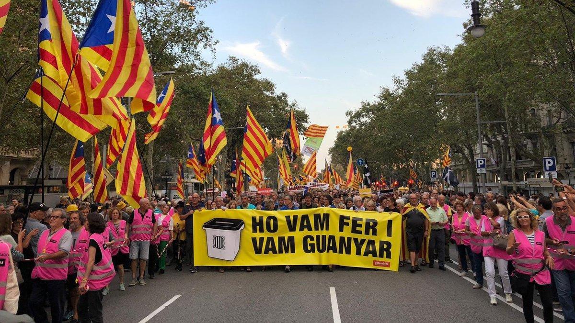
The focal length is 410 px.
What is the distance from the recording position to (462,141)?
112 ft

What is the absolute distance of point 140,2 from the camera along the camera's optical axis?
21953 millimetres

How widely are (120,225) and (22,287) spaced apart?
7.51 feet

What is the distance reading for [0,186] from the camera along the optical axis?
18719 millimetres

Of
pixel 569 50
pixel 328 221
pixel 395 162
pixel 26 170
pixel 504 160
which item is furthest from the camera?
pixel 395 162

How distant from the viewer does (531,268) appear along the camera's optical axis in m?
5.28

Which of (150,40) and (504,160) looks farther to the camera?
(504,160)

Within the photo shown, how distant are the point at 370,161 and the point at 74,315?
62883 mm

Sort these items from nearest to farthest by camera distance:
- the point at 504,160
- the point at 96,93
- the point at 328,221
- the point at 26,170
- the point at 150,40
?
the point at 96,93 → the point at 328,221 → the point at 150,40 → the point at 504,160 → the point at 26,170

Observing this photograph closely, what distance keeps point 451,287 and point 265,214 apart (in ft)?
14.2

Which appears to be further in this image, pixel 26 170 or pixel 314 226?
pixel 26 170

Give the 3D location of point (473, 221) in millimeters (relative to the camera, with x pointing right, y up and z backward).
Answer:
(3546, -1150, -7840)

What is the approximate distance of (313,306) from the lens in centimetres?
667

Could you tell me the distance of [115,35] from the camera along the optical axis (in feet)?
24.3

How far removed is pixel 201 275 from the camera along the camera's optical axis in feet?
30.8

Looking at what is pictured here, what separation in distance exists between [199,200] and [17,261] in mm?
5517

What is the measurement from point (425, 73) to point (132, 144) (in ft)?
106

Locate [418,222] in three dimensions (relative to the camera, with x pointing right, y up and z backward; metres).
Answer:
(3.11, -1.46, -9.80)

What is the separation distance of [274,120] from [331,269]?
121 ft

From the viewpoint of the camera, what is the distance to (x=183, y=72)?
2705 centimetres

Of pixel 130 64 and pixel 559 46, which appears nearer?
pixel 130 64

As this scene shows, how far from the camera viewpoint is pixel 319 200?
1334 cm

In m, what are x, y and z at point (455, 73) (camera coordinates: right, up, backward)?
(12.59, 6.61, -30.86)
